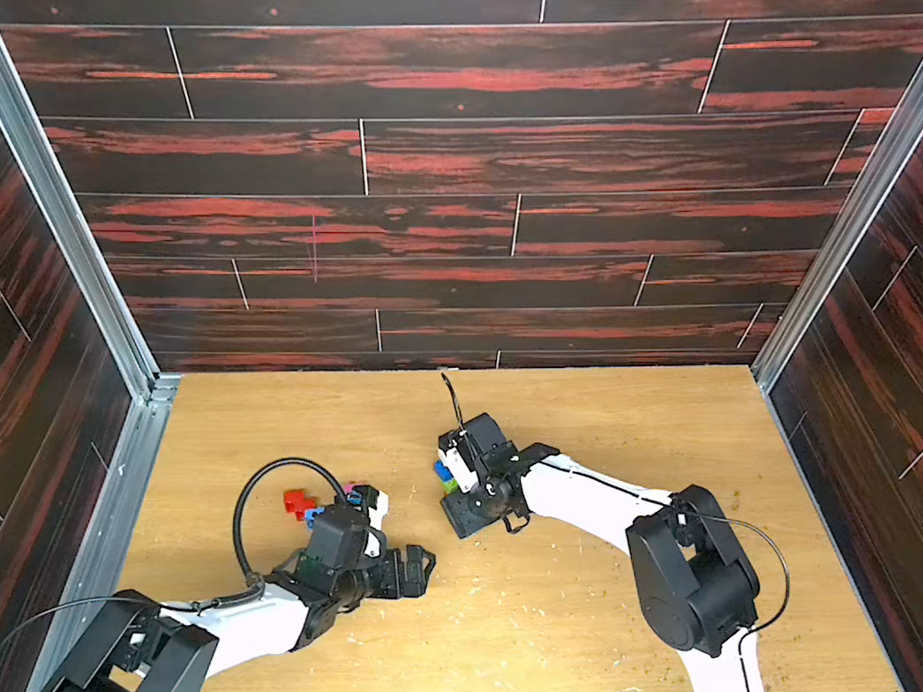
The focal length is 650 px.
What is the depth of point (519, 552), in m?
0.997
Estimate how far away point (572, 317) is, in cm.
114.6
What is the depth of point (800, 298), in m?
1.090
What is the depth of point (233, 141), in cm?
89.0
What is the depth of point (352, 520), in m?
0.742
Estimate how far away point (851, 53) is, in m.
0.806
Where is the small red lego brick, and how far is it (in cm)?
(293, 499), 104.5 cm
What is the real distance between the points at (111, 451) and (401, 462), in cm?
53.3
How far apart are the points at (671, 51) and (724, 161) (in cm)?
18.6
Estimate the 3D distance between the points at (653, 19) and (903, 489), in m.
0.701
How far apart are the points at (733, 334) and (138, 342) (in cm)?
109.3
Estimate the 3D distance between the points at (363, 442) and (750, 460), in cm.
67.2
